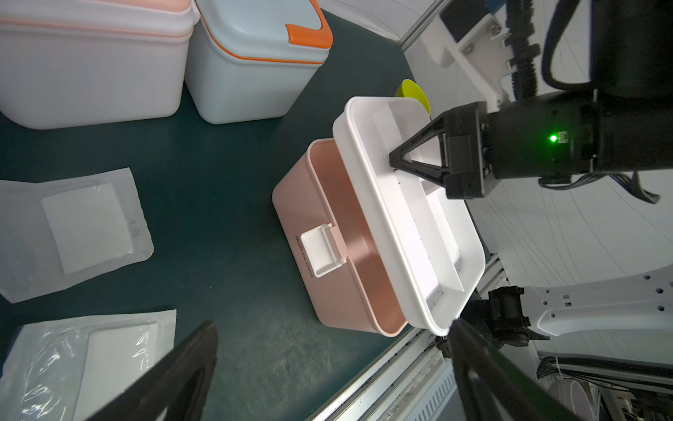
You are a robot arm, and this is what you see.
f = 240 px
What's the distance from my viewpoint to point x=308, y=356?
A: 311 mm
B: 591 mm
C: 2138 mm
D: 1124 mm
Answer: A
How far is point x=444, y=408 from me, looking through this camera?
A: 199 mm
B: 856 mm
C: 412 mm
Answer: C
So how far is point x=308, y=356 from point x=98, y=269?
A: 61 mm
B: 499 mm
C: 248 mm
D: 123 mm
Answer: C
